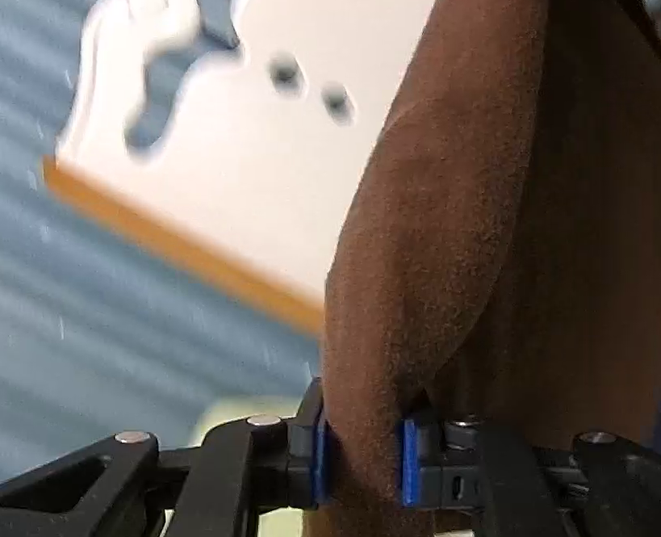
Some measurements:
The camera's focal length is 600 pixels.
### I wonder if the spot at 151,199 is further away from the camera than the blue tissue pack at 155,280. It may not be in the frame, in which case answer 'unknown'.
unknown

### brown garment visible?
yes

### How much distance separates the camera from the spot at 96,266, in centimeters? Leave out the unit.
106.5

